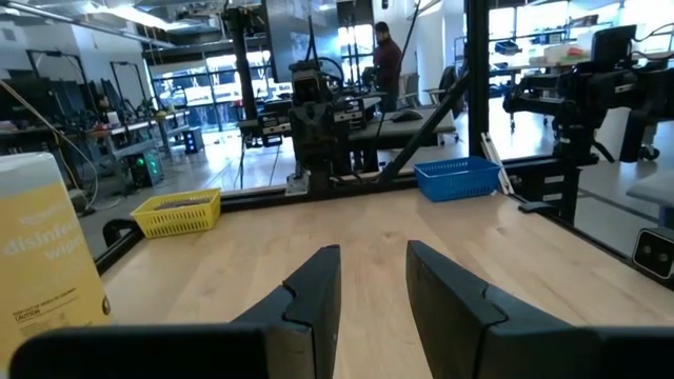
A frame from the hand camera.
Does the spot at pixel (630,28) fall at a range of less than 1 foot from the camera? Nope.
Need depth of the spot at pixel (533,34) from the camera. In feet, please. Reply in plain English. The spot at pixel (533,34) sits 12.4 feet from the camera.
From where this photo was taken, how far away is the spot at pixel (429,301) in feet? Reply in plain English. Measured from the camera, the spot at pixel (429,301) is 0.3 feet away.
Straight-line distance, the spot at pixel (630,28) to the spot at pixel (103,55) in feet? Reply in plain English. Taking depth into account, the spot at pixel (630,28) and the spot at pixel (103,55) are 17.2 feet apart.
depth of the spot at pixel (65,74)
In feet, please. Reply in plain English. The spot at pixel (65,74) is at a depth of 13.0 feet.
